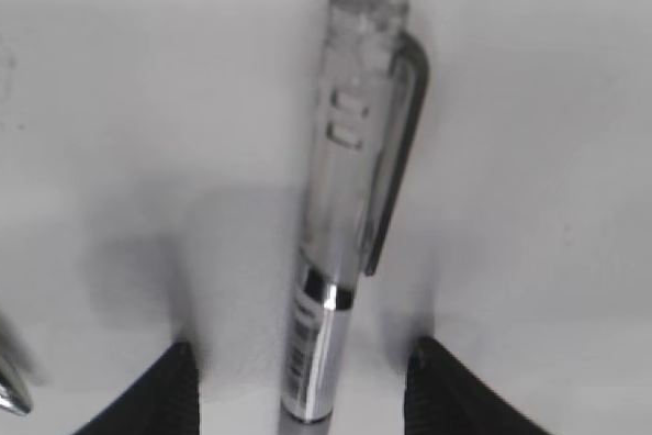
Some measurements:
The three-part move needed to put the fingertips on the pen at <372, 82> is one centimetre right, six centimetres up and three centimetres back.
